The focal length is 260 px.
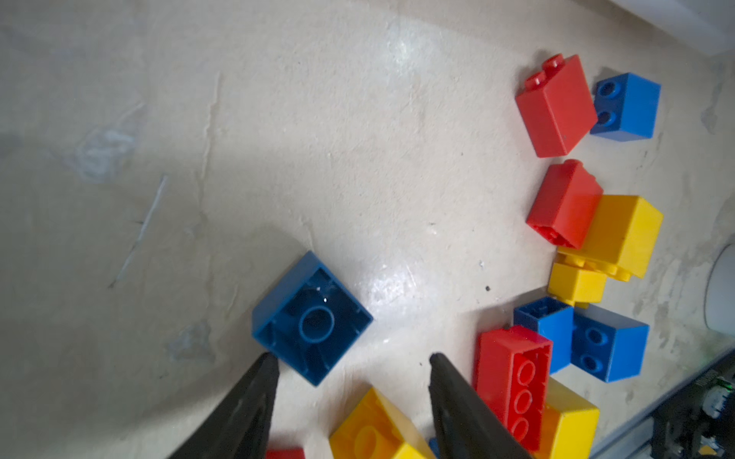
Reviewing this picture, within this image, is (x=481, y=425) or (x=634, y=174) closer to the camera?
(x=481, y=425)

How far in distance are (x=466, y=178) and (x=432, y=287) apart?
5.8 cm

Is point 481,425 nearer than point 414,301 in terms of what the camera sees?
Yes

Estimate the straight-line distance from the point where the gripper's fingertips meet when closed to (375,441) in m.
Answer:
0.044

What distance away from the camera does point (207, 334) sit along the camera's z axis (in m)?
0.102

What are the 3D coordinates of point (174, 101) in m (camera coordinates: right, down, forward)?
(-0.063, -0.039, 0.090)

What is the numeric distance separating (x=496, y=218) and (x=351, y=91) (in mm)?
106

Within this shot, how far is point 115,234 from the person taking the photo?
0.088 m

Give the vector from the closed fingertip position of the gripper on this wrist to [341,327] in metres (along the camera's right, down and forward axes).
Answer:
(-0.005, -0.012, 0.008)

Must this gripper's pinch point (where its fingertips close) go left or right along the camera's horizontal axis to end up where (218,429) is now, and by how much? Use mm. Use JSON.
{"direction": "left", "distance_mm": 32}

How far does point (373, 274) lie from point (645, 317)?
0.897 ft

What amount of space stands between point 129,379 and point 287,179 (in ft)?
0.295

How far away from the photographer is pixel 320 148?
11.0 centimetres

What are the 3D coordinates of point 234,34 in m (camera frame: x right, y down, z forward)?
(-0.044, -0.064, 0.094)

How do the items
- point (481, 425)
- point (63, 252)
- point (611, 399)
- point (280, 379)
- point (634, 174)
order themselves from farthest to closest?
1. point (611, 399)
2. point (634, 174)
3. point (280, 379)
4. point (63, 252)
5. point (481, 425)

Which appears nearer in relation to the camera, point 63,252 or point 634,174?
point 63,252

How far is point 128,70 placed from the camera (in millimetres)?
85

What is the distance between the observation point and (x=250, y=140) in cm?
10.0

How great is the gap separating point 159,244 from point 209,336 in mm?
38

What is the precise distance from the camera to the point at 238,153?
0.099m

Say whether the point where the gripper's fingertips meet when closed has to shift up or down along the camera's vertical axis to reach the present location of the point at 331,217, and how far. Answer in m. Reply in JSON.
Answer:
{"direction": "up", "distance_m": 0.053}

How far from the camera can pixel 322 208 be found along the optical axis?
0.371 ft

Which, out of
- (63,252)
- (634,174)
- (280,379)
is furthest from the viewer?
(634,174)

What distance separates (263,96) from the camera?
100 mm

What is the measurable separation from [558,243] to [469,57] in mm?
122

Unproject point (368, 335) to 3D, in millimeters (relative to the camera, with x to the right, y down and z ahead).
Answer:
(6, 53, 128)

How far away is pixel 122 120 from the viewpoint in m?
0.086
